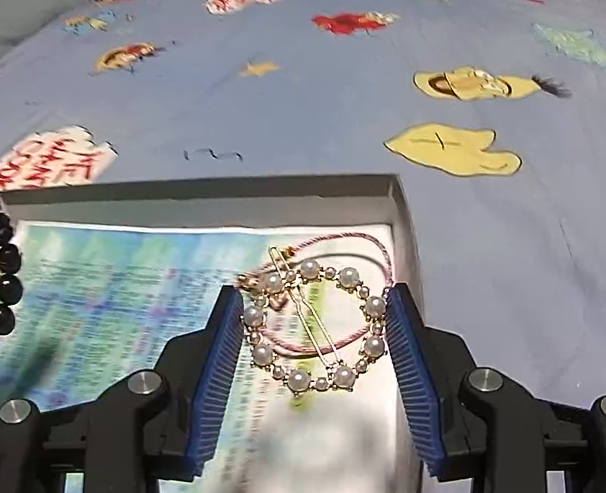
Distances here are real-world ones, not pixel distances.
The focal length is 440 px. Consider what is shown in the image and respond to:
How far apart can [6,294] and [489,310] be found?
0.719 ft

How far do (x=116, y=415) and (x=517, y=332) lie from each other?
17.5cm

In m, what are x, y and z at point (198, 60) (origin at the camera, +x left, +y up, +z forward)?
(0.137, 0.235, 0.523)

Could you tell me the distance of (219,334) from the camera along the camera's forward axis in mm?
102

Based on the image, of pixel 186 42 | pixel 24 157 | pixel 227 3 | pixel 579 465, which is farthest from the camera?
pixel 227 3

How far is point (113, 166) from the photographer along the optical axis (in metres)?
0.34

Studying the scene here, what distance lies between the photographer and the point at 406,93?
391 millimetres

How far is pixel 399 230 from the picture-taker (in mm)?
215

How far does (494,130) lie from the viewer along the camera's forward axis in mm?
323

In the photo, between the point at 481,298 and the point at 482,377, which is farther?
the point at 481,298

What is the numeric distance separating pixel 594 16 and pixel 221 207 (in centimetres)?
74.6

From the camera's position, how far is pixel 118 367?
20.0 cm

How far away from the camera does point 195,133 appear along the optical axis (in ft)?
1.22

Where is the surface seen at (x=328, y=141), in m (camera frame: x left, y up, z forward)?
(-0.020, 0.080, 0.335)

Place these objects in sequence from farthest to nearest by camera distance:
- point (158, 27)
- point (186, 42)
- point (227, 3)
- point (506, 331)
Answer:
1. point (227, 3)
2. point (158, 27)
3. point (186, 42)
4. point (506, 331)

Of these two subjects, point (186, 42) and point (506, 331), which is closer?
point (506, 331)

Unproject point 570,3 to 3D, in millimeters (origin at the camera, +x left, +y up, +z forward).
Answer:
(-521, 451, 644)

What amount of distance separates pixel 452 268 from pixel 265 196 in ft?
0.36

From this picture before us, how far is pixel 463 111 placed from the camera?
0.35 metres

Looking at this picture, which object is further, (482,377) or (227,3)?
(227,3)

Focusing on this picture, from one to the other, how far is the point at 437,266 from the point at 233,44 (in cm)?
47.2

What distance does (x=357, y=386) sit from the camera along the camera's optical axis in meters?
0.18

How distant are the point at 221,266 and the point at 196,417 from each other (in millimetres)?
168
